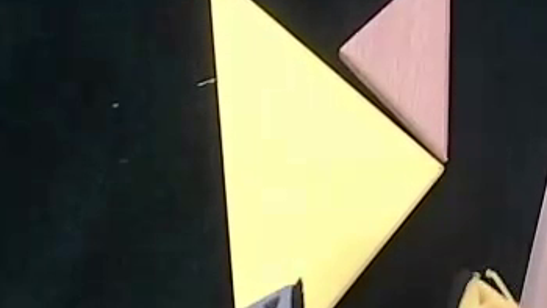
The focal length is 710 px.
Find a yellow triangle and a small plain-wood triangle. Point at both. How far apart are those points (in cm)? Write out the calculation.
Yellow triangle: pixel (322, 177), depth ≈ 15.7 cm
Small plain-wood triangle: pixel (399, 52), depth ≈ 16.4 cm
Offset in the image plane ≈ 3.4 cm
Depth offset = 16.4 − 15.7 = 0.7 cm
Distance = √(offset in the image plane² + depth offset²) = √(3.4² + 0.7²) = 3.5 cm
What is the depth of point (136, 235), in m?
0.155
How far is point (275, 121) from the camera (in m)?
0.157
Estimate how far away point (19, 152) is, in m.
0.155
